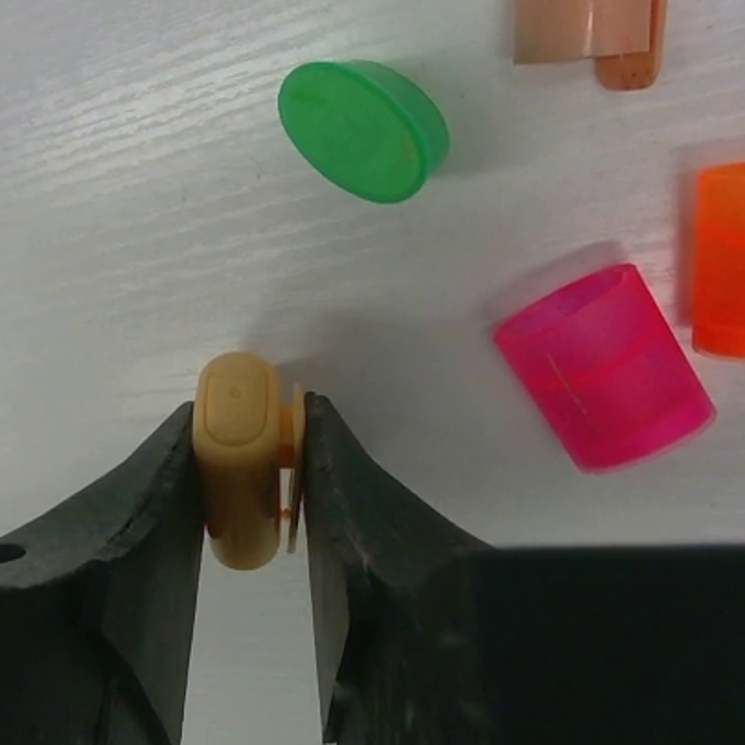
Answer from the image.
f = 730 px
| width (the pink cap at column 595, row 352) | 25 mm |
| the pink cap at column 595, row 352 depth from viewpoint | 124 mm |
